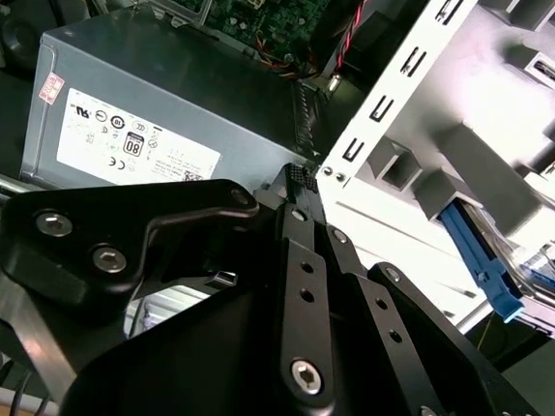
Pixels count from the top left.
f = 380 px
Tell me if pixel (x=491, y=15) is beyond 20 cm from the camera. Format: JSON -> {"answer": true}
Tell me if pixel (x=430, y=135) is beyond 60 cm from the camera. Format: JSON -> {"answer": false}
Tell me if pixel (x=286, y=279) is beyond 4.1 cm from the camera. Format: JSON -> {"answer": true}
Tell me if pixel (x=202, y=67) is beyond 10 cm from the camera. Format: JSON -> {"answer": true}
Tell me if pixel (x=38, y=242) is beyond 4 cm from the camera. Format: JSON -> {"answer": true}
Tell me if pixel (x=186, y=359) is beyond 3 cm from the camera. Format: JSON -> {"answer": true}
